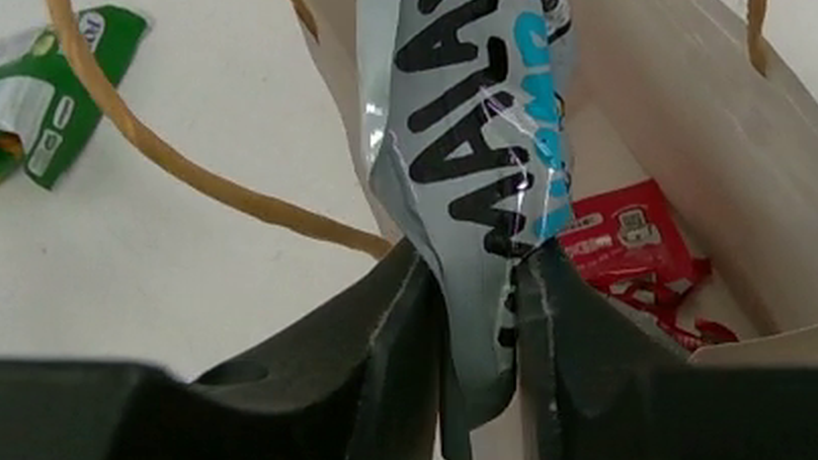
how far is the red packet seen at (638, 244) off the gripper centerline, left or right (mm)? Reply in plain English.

The lateral shift required before the jaws line up with the red packet seen at (638, 244) is 69 mm to the right.

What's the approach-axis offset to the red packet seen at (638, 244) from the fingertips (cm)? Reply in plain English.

The approach-axis offset between the TCP and the red packet seen at (638, 244) is 13.9 cm.

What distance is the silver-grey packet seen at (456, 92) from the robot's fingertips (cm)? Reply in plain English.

The separation between the fingertips and the silver-grey packet seen at (456, 92) measures 3.5 cm.

